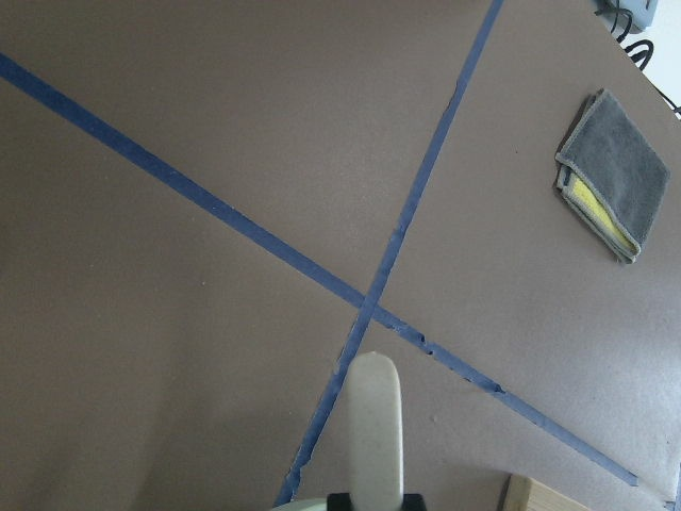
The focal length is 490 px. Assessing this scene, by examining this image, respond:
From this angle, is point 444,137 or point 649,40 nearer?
point 444,137

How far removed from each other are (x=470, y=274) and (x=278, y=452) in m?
0.187

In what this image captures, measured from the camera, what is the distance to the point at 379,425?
151mm

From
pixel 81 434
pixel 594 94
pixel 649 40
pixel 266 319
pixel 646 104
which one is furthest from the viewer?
pixel 649 40

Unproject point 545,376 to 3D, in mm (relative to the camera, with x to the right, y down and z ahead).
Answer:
(163, 94, 394)

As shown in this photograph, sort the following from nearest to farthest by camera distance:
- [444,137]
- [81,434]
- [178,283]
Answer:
[81,434]
[178,283]
[444,137]

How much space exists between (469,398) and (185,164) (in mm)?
245

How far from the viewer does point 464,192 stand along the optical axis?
0.373 meters

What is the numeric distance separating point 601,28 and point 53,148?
51.5cm

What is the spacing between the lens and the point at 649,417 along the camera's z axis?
0.461 m

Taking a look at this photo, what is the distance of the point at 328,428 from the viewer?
292 millimetres

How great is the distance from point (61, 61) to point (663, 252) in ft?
1.799

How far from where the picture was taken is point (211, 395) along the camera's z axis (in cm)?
26.0

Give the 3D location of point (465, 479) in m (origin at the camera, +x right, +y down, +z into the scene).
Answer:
(0.085, 0.152, 0.339)

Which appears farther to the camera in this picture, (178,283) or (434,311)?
(434,311)

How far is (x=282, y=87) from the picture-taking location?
30.4 centimetres

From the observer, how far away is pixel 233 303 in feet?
0.893

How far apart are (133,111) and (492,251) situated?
26.5 cm

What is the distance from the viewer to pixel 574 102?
0.461 m

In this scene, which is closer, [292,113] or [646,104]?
[292,113]

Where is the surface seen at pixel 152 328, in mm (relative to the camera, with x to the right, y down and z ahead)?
(-95, 35, 249)

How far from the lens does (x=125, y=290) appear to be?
0.245m

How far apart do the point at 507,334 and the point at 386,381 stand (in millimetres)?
251
